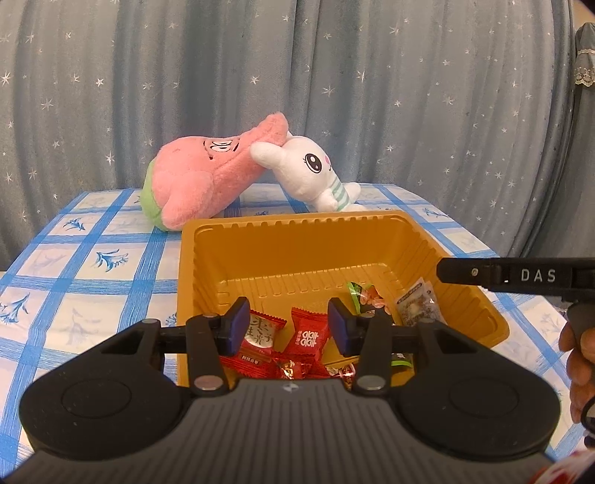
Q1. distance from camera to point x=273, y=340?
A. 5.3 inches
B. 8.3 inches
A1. B. 8.3 inches

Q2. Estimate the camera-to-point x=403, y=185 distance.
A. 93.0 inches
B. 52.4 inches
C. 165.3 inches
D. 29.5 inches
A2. D. 29.5 inches

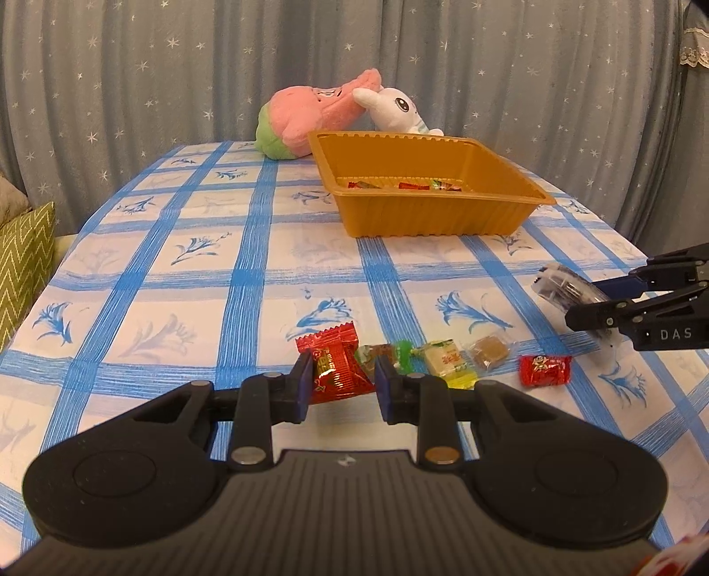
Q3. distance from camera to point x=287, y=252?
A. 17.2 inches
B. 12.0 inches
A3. B. 12.0 inches

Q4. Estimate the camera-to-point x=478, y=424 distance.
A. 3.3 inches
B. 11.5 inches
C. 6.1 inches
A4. A. 3.3 inches

